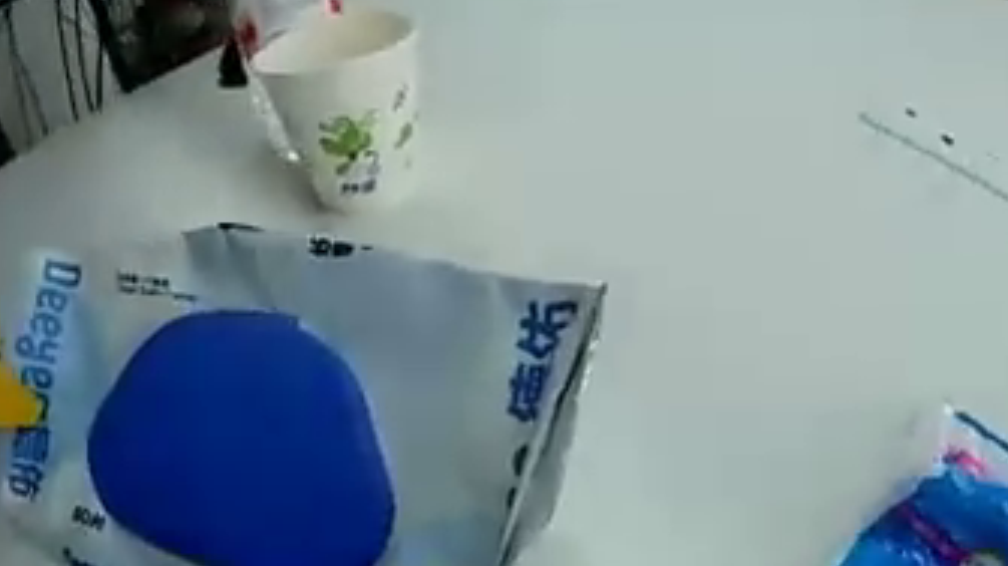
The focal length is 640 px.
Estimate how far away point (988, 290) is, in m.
0.228
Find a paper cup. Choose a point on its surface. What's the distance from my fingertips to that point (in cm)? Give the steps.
Where the fingertips would meet: at (526, 541), depth ≈ 12.8 cm
Paper cup: at (341, 73), depth ≈ 24.7 cm
Forward = object depth - fingertip depth = 24.7 - 12.8 = 11.9 cm
Right of the fingertips ≈ -6.5 cm
Down from the fingertips ≈ -14.0 cm
Straight-line distance = sqrt(forward^2 + right^2 + down^2) = sqrt(11.9^2 + (-6.5)^2 + (-14.0)^2) = 19.5 cm
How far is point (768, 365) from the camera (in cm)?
21.7
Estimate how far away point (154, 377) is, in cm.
18.0
